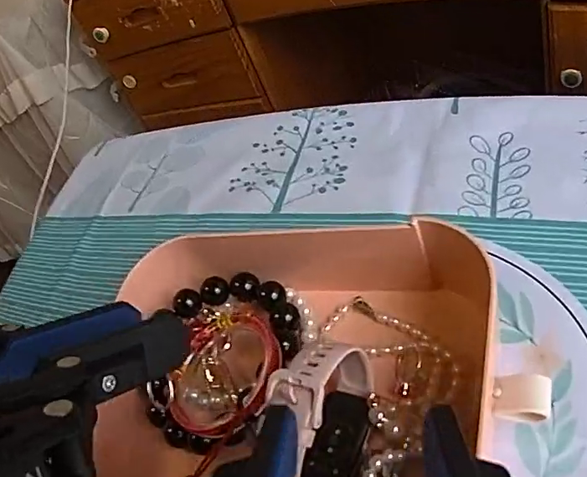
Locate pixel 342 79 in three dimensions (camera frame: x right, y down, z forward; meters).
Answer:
(0.102, -0.351, 1.090)

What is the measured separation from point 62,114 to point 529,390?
3.648 feet

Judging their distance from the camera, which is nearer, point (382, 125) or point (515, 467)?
point (515, 467)

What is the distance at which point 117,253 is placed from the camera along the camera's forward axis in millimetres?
346

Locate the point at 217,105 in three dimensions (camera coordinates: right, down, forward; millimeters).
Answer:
(-155, -265, 989)

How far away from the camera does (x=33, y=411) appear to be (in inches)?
3.98

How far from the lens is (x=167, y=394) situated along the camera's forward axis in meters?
0.232

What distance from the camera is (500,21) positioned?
0.749 meters

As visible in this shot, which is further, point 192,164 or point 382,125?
point 192,164

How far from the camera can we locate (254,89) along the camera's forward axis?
0.929 metres

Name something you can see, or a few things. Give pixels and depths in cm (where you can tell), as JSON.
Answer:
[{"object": "black bead bracelet", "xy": [244, 289]}, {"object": "pearl chain", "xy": [416, 356]}, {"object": "white-strapped watch", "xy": [337, 448], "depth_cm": 19.2}, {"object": "red cord bracelet", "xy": [272, 360]}, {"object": "pink tray", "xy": [487, 297], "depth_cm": 17.4}]

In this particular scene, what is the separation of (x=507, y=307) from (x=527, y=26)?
0.684m

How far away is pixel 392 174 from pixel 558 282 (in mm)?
120

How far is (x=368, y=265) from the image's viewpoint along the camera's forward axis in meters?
0.232

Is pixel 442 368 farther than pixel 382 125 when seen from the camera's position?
No

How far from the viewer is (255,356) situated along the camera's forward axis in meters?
0.241

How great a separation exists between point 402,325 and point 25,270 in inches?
12.50

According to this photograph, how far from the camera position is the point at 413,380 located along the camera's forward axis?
0.207 metres
